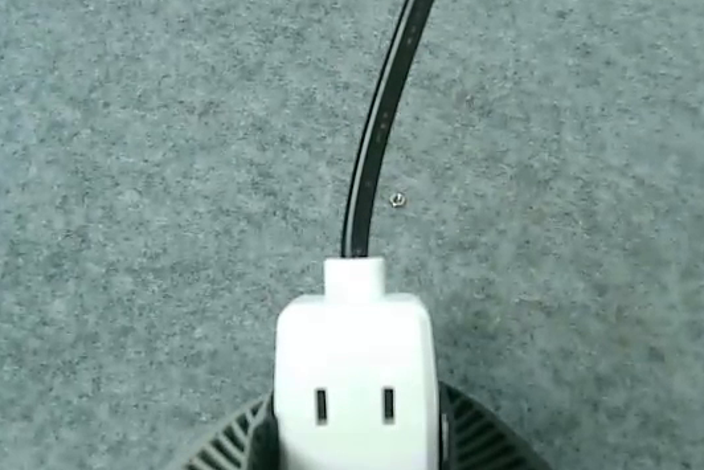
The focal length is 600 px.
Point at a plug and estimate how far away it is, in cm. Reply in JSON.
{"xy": [356, 370], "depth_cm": 10.8}
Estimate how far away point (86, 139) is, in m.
0.216
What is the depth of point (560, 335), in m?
0.199
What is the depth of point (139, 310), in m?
0.194
